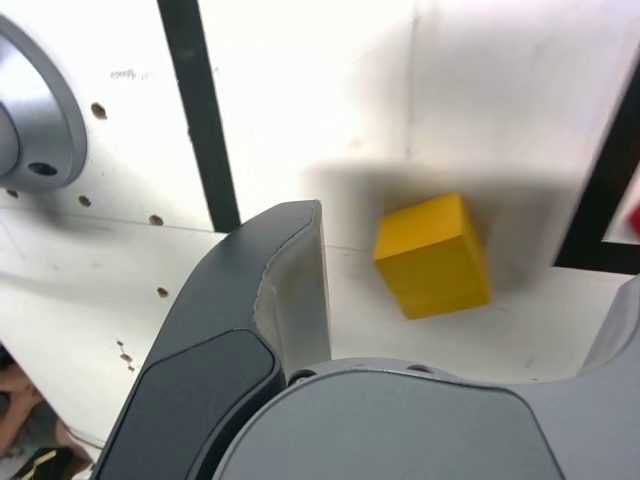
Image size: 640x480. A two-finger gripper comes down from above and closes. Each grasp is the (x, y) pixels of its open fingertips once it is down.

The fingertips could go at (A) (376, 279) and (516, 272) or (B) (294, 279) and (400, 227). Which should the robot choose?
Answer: A

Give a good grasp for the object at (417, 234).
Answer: [[357, 268], [526, 218]]

